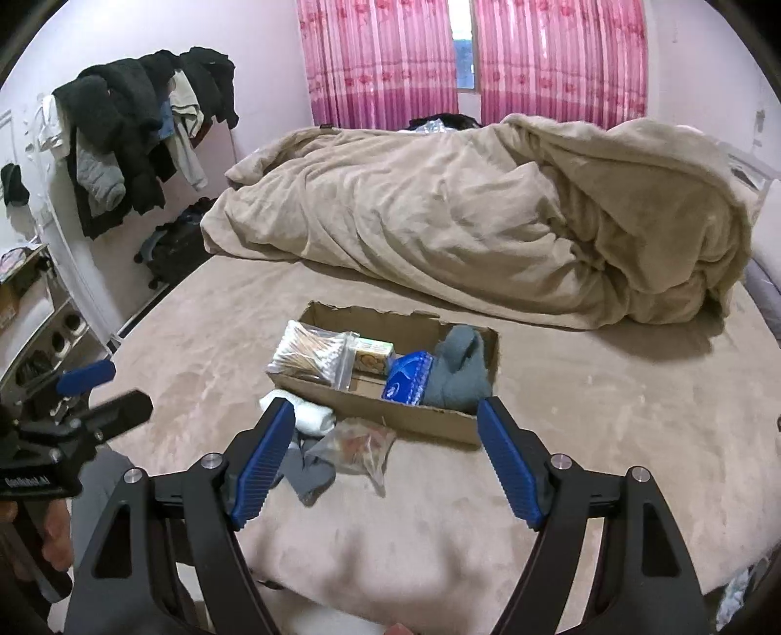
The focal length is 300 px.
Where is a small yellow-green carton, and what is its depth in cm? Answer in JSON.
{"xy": [374, 354], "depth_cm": 35.2}
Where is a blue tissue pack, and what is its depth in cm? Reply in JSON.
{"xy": [408, 379], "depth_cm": 32.0}
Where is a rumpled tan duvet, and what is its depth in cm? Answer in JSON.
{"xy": [479, 215], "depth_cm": 40.4}
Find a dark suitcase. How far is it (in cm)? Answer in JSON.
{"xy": [171, 249], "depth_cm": 116.7}
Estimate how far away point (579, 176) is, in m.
0.329
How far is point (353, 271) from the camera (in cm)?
57.3
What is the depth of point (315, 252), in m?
0.558
